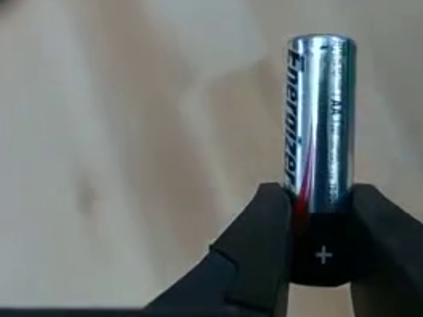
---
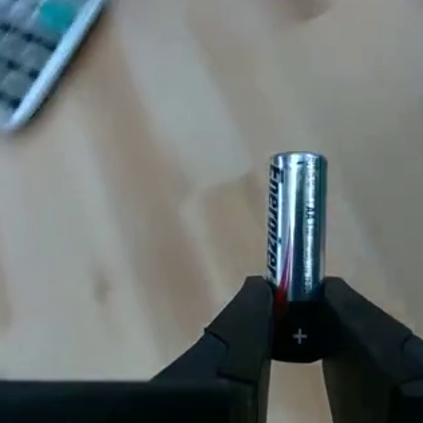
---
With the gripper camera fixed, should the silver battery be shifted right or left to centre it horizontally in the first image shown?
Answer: left
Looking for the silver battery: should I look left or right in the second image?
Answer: right
